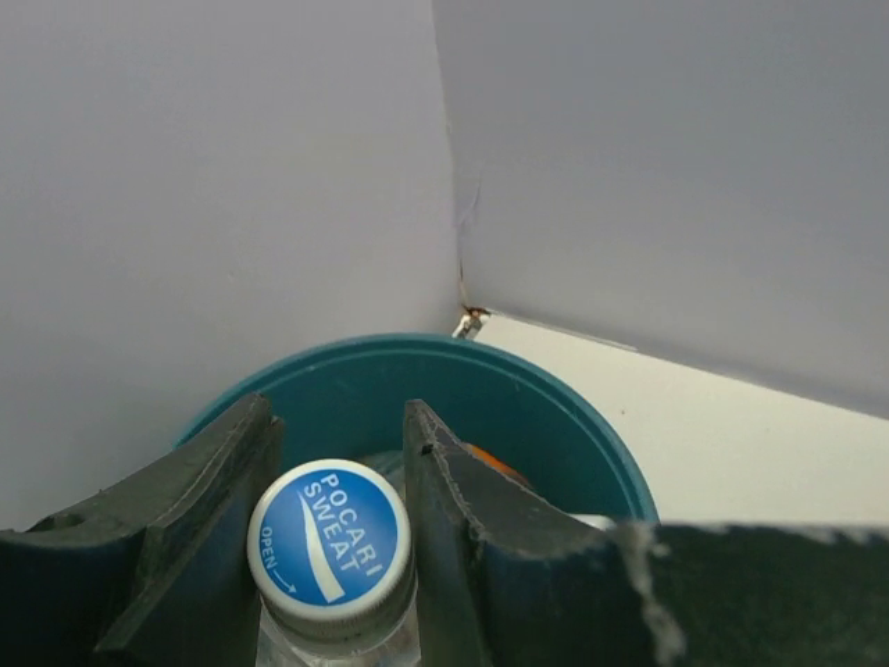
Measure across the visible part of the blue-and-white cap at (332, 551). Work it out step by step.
Real span ≈ 2.7 cm
Edges: (249, 559), (409, 544)
Span in the image = sqrt((409 - 249)^2 + (559 - 544)^2) = 161 px
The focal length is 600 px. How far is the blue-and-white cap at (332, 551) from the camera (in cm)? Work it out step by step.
Depth = focal length * real span / span in the image = 600 * 2.7 / 161 = 10.1 cm
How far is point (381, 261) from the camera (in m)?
0.585
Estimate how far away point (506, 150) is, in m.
0.602
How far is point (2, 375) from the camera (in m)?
0.306
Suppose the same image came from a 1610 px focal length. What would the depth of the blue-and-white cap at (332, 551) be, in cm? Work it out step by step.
Depth = focal length * real span / span in the image = 1610 * 2.7 / 161 = 27.0 cm
